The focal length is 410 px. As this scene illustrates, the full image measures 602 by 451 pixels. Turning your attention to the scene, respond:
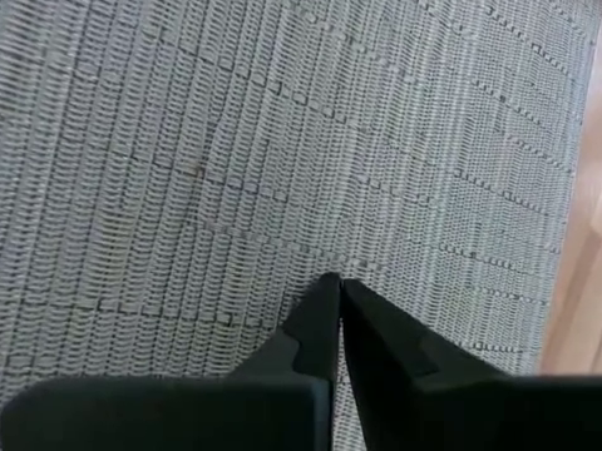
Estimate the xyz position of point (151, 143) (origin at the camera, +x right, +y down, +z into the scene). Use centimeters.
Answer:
(-3.1, -1.7, 8.4)

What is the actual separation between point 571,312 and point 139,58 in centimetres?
17.2

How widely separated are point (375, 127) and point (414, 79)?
0.064 ft

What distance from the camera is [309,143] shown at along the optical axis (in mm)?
101

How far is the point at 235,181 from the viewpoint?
93 millimetres

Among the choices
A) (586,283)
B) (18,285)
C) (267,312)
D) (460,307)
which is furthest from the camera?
(586,283)

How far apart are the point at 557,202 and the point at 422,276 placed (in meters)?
0.068

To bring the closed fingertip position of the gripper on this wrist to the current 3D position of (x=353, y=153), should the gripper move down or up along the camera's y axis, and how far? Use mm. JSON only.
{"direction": "up", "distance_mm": 40}

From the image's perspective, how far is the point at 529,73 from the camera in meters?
0.137

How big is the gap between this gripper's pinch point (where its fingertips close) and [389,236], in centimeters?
2.3

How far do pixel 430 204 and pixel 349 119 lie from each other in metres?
0.038

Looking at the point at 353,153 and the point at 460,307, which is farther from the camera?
the point at 460,307

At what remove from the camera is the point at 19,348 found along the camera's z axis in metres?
0.078

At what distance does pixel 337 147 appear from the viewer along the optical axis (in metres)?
0.105

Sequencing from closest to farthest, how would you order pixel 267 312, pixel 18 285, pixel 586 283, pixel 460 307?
pixel 18 285 → pixel 267 312 → pixel 460 307 → pixel 586 283

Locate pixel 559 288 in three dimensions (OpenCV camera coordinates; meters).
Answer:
(0.099, 0.024, 0.152)

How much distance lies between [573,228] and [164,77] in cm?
15.2

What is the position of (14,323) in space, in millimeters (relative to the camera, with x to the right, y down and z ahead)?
(-55, 19, 77)

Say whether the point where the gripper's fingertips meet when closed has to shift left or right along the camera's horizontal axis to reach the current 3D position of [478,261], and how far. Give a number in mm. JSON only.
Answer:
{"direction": "right", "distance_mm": 47}

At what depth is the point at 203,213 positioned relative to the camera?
0.091 m

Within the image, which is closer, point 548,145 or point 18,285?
point 18,285

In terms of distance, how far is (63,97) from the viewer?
7.7 centimetres

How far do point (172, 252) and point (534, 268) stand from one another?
0.127 meters

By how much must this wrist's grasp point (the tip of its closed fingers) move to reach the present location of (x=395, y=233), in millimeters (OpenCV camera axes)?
(15, -18, 7)

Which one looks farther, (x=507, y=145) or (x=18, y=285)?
(x=507, y=145)

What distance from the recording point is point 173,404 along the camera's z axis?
0.035m

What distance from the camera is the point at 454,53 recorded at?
0.121 metres
